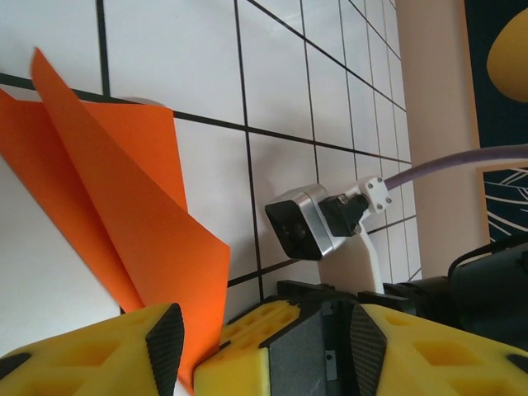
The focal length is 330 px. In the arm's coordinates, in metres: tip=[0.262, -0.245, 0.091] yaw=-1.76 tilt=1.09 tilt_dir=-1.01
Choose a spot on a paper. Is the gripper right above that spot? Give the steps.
Paper: at (124, 190)
Spot straight below the gripper: (113, 298)
Error right in the picture ≈ -0.010 m (measured parallel to the ground, though from here the point appears right of the landing spot)
Error up in the picture ≈ 0.045 m
Picture right, in the arm's axes = (cos(yaw), sin(yaw)) = (cos(-1.76), sin(-1.76)) = (-0.188, -0.982)
Picture up, in the arm's axes = (-sin(yaw), cos(yaw)) = (0.982, -0.188)
Move = error right × picture right + error up × picture up = -0.010 × (-0.188, -0.982) + 0.045 × (0.982, -0.188) = (0.046, 0.001) m
New position = tip + move = (0.262, -0.245) + (0.046, 0.001) = (0.308, -0.244) m
Distance to move = √(0.046² + 0.001²) = 0.046 m
Lined up (within 0.02 m)? 0.046 ≥ 0.02, so no
